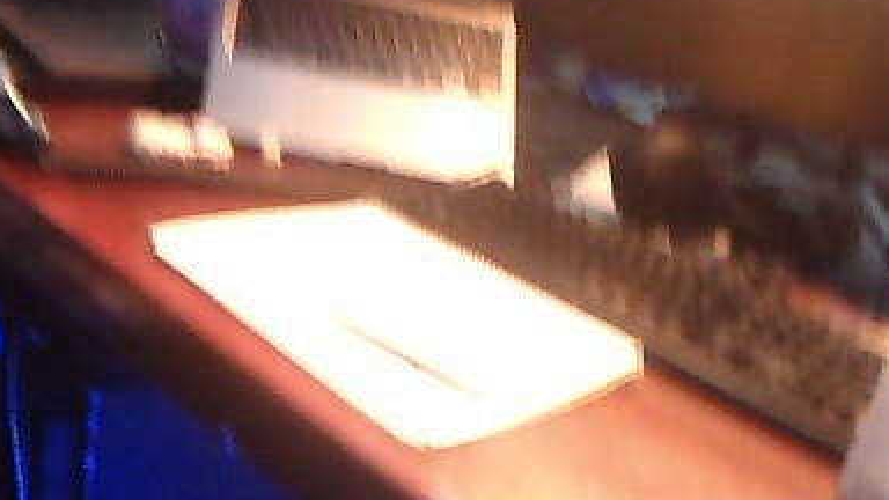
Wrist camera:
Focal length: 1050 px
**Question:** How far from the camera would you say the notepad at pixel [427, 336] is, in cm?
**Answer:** roughly 70.1 cm

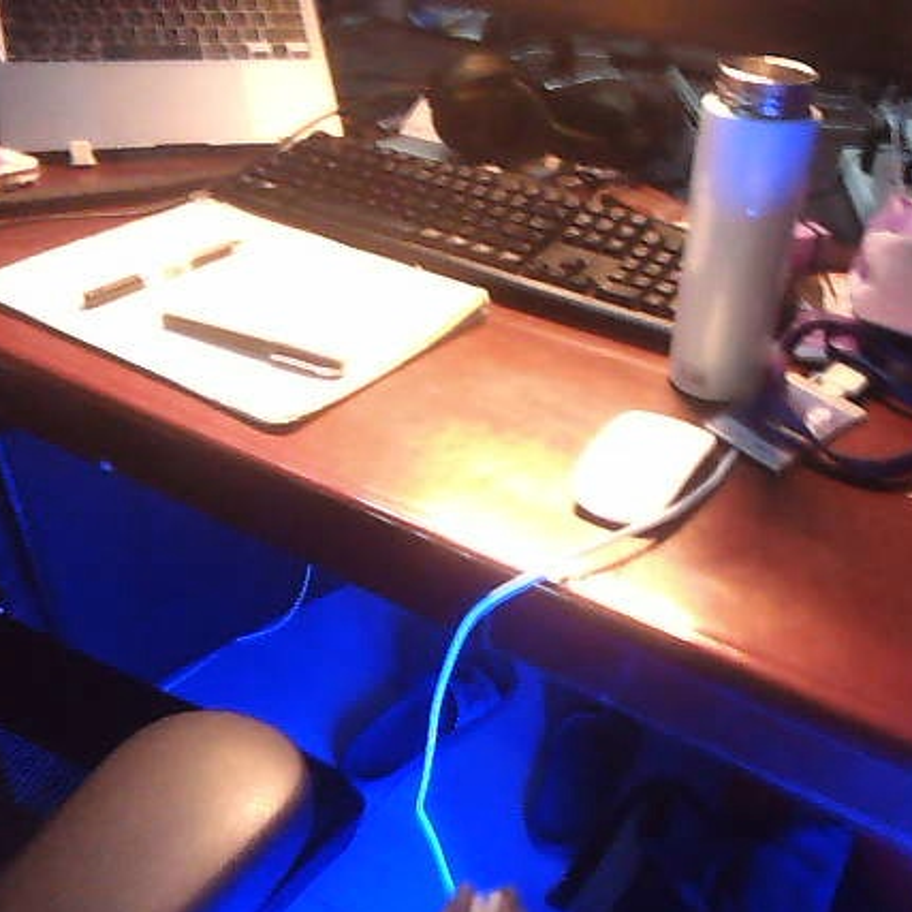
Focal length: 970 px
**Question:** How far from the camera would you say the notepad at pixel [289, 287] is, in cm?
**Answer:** roughly 71.1 cm

